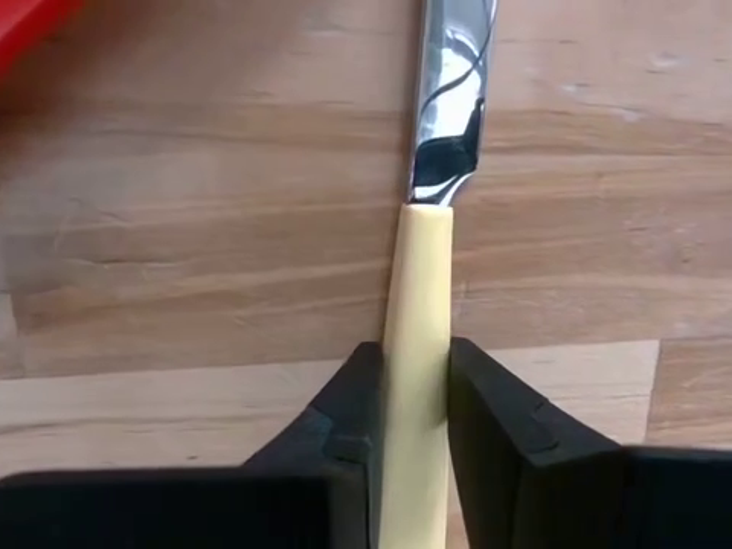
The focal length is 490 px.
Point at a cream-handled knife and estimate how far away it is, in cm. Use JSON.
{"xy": [423, 441], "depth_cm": 10.0}
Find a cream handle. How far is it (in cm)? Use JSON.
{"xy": [420, 299], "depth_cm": 9.6}
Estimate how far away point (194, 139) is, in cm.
8.7
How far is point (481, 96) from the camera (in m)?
0.09
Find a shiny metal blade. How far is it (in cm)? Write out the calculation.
Position in the image: (461, 104)
Edges: (417, 97), (484, 104)
Size in the image = √((484 − 417)² + (104 − 97)²) = 67 px
Physical size ≈ 1.3 cm
Depth = focal length × physical size ÷ size in the image = 490 × 1.3 ÷ 67 = 9.5 cm
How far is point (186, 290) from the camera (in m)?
0.09
